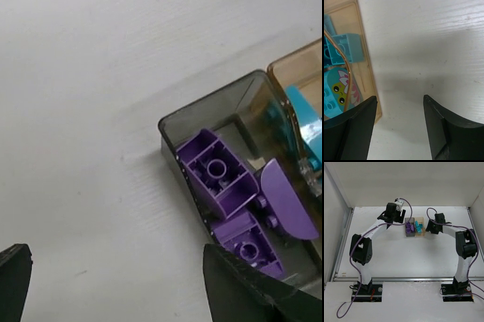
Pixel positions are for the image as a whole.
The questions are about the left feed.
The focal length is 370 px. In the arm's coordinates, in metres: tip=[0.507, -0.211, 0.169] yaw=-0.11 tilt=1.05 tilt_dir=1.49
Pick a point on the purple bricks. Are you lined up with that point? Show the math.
Purple bricks: at (223, 175)
Spot straight below the gripper: (131, 261)
Error right in the picture ≈ 0.068 m
Error up in the picture ≈ 0.059 m
Picture right, in the arm's axes = (cos(yaw), sin(yaw)) = (cos(-0.11), sin(-0.11)) = (0.994, -0.110)
Picture up, in the arm's axes = (-sin(yaw), cos(yaw)) = (0.110, 0.994)
Move = error right × picture right + error up × picture up = 0.068 × (0.994, -0.110) + 0.059 × (0.110, 0.994) = (0.074, 0.051) m
New position = tip + move = (0.507, -0.211) + (0.074, 0.051) = (0.581, -0.160) m
Length of the move = √(0.074² + 0.051²) = 0.090 m
Lined up (within 0.02 m)? 0.090 ≥ 0.02, so no
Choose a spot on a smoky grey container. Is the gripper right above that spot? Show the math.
Smoky grey container: at (211, 99)
Spot straight below the gripper: (131, 261)
Error right in the picture ≈ 0.058 m
Error up in the picture ≈ 0.105 m
Picture right, in the arm's axes = (cos(yaw), sin(yaw)) = (cos(-0.11), sin(-0.11)) = (0.994, -0.110)
Picture up, in the arm's axes = (-sin(yaw), cos(yaw)) = (0.110, 0.994)
Move = error right × picture right + error up × picture up = 0.058 × (0.994, -0.110) + 0.105 × (0.110, 0.994) = (0.069, 0.098) m
New position = tip + move = (0.507, -0.211) + (0.069, 0.098) = (0.576, -0.113) m
Length of the move = √(0.069² + 0.098²) = 0.120 m
Lined up (within 0.02 m)? 0.120 ≥ 0.02, so no
